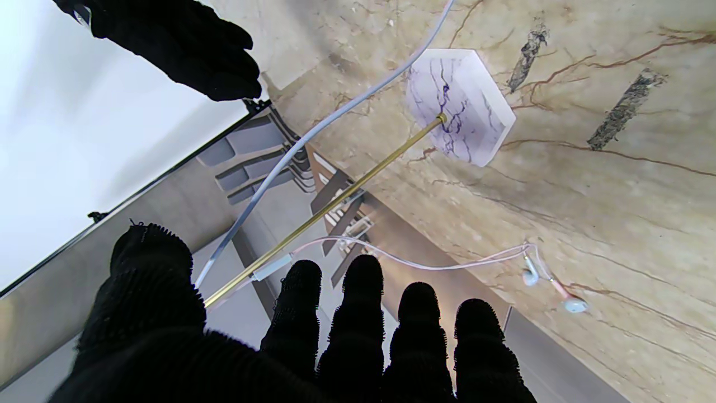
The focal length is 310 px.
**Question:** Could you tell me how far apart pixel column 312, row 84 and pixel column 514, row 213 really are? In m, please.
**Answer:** 0.360 meters.

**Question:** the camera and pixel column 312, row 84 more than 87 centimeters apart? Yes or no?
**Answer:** No.

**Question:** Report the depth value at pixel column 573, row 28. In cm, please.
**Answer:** 13.8 centimeters.

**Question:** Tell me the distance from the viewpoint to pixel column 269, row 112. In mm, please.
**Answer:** 946 millimeters.

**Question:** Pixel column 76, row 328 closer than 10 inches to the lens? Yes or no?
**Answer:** No.

